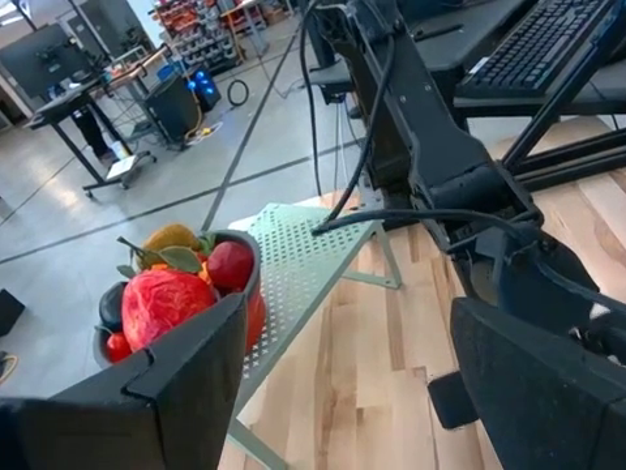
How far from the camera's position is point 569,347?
76 millimetres

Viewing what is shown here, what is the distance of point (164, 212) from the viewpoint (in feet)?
11.104

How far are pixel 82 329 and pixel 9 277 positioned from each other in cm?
166.8

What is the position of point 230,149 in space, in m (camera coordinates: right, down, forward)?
(-0.760, -0.781, 3.872)

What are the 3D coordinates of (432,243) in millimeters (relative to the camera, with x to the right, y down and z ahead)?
(188, 13, 667)

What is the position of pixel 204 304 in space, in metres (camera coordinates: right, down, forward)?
(-0.097, 0.062, 0.374)

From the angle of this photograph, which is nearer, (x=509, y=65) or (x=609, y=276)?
(x=609, y=276)

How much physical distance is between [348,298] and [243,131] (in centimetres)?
369.5

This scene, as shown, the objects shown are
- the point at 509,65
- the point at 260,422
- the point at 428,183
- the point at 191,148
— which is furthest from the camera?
the point at 191,148

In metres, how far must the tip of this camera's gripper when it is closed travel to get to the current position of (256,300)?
0.330

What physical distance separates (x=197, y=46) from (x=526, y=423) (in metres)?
5.708

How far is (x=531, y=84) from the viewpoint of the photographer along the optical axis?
0.734 meters

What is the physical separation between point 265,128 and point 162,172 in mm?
1119

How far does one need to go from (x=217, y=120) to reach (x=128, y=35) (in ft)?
4.411

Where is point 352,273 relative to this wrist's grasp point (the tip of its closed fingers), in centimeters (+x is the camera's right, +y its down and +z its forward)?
(5.4, 4.2, 57.6)

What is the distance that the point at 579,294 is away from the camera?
26.7 centimetres

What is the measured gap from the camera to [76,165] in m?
5.113

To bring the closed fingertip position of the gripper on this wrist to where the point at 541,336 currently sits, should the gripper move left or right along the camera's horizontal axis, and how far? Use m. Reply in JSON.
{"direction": "right", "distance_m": 0.035}

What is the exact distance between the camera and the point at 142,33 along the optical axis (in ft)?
15.636

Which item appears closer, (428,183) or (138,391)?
(138,391)

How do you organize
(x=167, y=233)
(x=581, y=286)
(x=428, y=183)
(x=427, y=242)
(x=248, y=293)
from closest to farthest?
(x=581, y=286), (x=428, y=183), (x=248, y=293), (x=167, y=233), (x=427, y=242)

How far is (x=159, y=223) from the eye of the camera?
10.694 feet

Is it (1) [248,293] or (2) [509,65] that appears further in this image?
(2) [509,65]

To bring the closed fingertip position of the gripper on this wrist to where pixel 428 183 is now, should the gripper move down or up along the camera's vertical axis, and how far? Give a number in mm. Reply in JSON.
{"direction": "up", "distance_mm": 63}

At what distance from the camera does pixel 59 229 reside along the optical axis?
13.440ft

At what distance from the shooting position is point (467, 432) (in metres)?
0.433

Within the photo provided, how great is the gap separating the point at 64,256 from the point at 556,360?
4.080 m
